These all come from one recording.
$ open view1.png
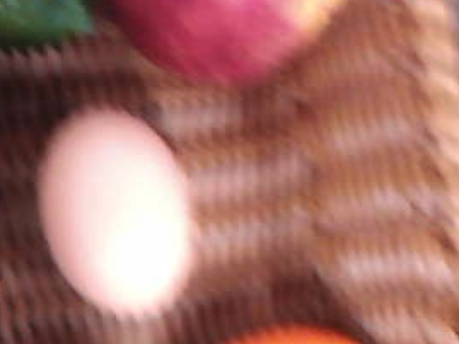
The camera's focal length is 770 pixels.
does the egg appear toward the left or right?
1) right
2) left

2

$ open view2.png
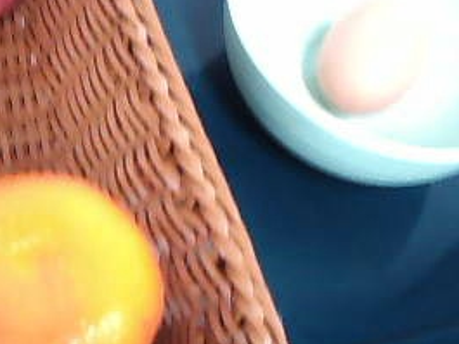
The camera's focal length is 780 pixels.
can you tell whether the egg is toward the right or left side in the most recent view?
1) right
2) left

1

